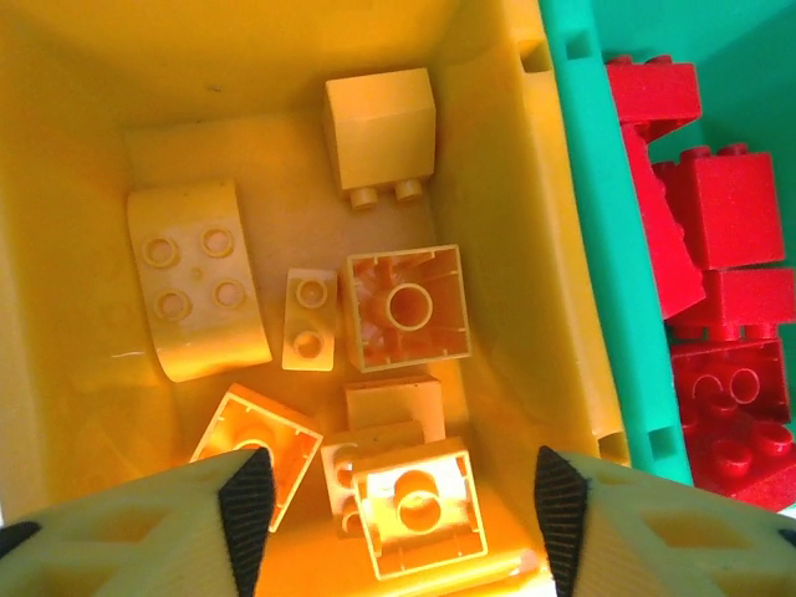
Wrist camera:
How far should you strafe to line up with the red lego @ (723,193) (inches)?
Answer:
4 in right
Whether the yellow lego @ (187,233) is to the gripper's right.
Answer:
No
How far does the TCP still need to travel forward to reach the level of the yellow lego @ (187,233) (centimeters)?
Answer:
Approx. 7 cm
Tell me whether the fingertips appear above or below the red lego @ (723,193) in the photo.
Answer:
Below
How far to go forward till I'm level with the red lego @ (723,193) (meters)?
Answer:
Approx. 0.10 m
